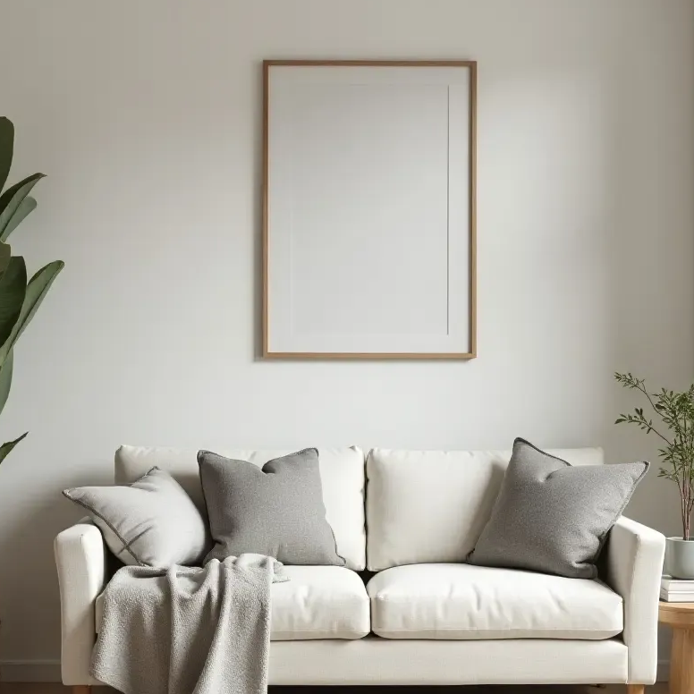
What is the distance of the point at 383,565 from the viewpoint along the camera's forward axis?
3.71 metres

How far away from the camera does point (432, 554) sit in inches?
146

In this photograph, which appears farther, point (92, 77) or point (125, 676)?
point (92, 77)

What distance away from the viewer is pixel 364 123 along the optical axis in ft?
13.4

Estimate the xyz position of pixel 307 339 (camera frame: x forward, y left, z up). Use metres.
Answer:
(4.07, 0.15, 0.03)

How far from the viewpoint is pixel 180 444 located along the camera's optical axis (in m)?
4.06

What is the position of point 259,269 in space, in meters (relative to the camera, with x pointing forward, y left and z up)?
(4.08, 0.34, 0.30)

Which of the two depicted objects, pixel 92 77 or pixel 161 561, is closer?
pixel 161 561

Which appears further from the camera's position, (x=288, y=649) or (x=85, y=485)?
(x=85, y=485)

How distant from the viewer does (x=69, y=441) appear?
404 centimetres

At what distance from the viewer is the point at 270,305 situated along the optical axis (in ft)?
13.3

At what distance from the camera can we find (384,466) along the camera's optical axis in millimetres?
3826

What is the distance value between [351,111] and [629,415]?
5.27 ft

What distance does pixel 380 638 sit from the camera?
10.5 feet

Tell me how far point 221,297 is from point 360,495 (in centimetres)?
95

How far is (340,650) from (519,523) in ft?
2.46

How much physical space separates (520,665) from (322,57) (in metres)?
2.37

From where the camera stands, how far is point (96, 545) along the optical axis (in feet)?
10.7

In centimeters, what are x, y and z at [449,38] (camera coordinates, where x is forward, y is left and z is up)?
(410, -40, 121)

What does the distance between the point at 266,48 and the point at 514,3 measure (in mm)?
991

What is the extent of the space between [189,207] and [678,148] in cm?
193
